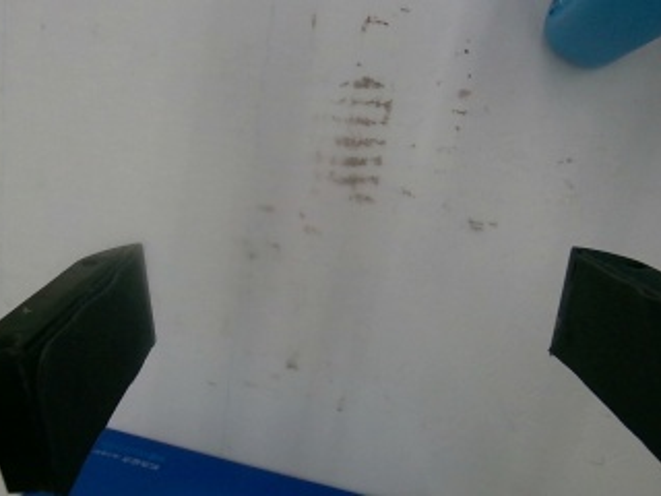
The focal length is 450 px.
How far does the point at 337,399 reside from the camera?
0.958 ft

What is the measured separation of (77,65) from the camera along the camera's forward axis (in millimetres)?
278

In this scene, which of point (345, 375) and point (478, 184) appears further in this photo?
point (345, 375)

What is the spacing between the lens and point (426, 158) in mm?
263

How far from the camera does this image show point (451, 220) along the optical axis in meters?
0.267

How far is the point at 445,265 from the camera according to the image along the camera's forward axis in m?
0.271

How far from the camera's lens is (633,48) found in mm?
215

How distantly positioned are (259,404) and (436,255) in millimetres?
152

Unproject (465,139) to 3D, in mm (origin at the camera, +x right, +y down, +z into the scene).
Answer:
(77, -62, 259)

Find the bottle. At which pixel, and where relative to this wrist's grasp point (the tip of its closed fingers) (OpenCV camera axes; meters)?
(614, 25), offset (0.118, -0.103, 0.083)

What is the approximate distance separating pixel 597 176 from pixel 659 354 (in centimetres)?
21.6

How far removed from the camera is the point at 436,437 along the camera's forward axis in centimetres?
28.8

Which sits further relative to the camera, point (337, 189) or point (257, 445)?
point (257, 445)

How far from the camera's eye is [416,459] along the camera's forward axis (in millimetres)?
292

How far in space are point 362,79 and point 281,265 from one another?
4.77 inches

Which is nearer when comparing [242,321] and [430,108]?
[430,108]

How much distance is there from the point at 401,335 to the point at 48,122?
0.269 metres

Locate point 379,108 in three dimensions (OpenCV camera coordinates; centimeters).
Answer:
(2.8, -8.1, 26.2)
